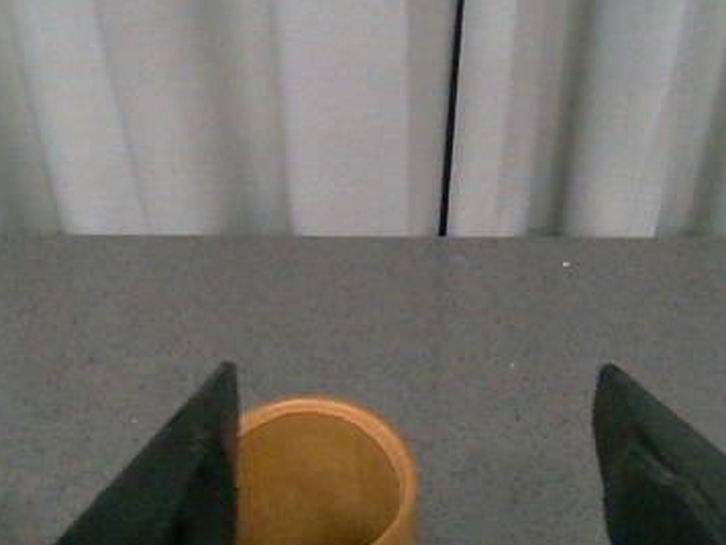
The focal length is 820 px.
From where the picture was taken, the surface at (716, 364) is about 54.1 cm away.
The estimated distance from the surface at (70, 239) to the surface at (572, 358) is 41.0 cm.
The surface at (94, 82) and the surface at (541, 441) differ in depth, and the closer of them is the surface at (541, 441).
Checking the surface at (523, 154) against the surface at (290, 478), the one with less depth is the surface at (290, 478).
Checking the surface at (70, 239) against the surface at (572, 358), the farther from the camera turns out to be the surface at (70, 239).
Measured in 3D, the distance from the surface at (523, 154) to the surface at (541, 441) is 24.1 cm.
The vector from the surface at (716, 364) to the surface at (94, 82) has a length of 47.7 cm.
